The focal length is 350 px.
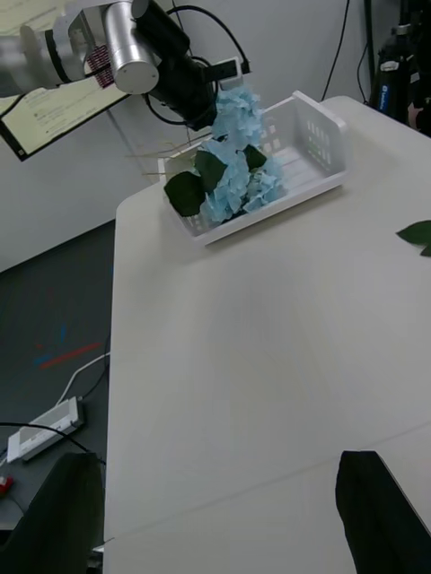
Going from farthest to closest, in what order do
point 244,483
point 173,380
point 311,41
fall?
point 311,41 > point 173,380 > point 244,483

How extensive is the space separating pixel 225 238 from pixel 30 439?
1320mm

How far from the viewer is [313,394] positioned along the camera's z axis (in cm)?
44.4

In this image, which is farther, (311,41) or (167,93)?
(311,41)

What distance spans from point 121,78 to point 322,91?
2219 millimetres

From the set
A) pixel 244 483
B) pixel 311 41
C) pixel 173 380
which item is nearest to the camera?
pixel 244 483

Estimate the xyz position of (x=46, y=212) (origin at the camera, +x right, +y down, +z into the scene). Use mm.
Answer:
(-1187, -550, 2533)

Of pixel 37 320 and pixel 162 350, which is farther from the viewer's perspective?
pixel 37 320

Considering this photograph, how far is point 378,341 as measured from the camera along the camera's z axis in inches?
17.99

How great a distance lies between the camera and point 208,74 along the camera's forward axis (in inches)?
21.86

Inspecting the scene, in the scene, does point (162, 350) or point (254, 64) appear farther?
point (254, 64)

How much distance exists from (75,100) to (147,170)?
0.743 meters

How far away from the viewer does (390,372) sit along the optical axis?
0.425 m

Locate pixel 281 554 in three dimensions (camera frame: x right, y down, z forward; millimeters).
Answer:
(70, 266, 348)

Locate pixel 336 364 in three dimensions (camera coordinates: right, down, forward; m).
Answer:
(0.163, 0.100, 0.459)

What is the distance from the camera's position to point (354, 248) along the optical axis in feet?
1.901

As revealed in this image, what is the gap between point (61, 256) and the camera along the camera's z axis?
265.0cm

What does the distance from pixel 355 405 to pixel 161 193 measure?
2.586ft

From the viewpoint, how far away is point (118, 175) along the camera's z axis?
245.0cm

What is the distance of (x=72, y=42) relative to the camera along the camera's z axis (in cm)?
49.5

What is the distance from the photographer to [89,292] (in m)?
2.181

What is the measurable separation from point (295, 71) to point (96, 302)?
73.69 inches

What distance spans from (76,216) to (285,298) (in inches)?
93.78
